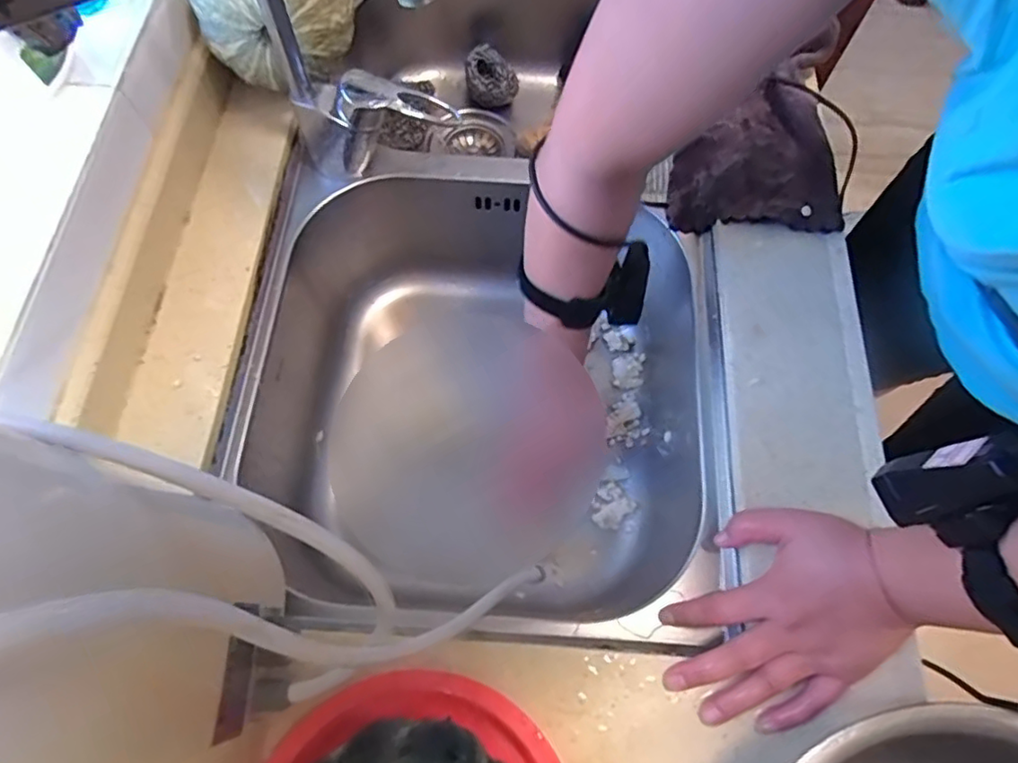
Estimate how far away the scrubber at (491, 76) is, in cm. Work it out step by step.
Opposite edges: (486, 43), (486, 109)
Real size ≈ 8.3 cm
Size in the image = 109 - 43 = 66 px
Focal length ≈ 600 px
Depth = focal length × real size / size in the image = 600 × 8.3 / 66 = 75.5 cm
